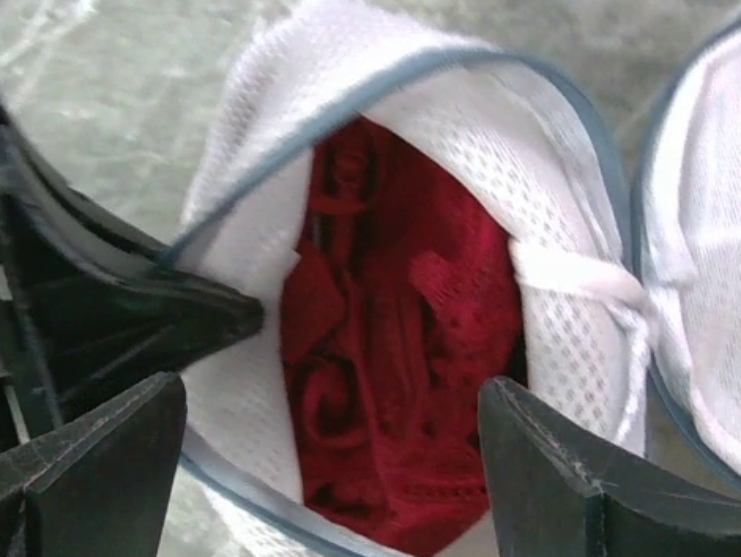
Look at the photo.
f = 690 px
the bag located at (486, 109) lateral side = Right.
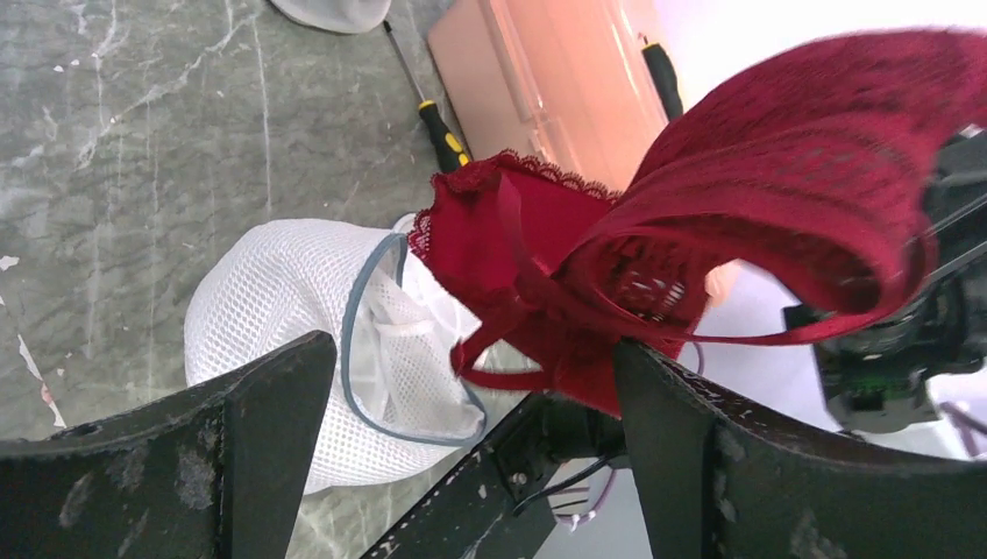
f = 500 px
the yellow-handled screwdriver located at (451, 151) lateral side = Left.
